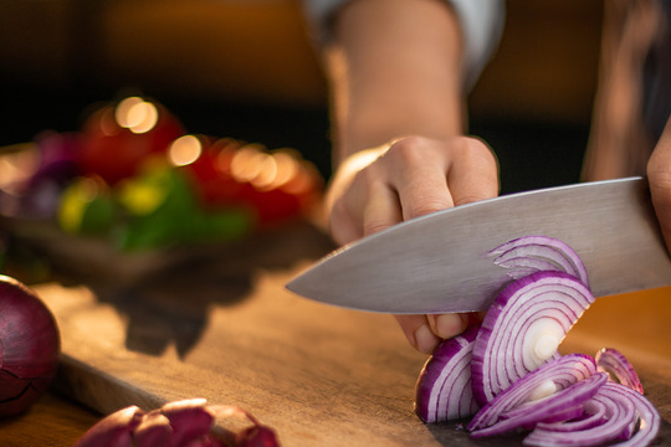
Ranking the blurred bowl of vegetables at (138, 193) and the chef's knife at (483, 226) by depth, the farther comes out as the blurred bowl of vegetables.
